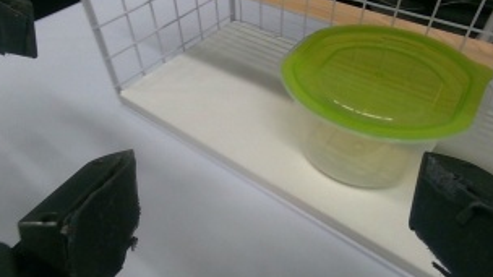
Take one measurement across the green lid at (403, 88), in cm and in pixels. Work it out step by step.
Physical size ≈ 10.2 cm
Edges: (292, 51), (475, 112)
Apparent size = √((475 − 292)² + (112 − 51)²) = 193 px
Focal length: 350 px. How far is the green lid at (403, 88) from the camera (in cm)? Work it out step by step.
Distance from the camera = focal length × physical size ÷ apparent size = 350 × 10.2 ÷ 193 = 18.5 cm
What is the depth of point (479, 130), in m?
0.250
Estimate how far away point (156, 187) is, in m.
0.245
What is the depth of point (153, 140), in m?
0.276
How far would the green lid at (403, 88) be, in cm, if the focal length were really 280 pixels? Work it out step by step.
Distance from the camera = focal length × physical size ÷ apparent size = 280 × 10.2 ÷ 193 = 14.8 cm
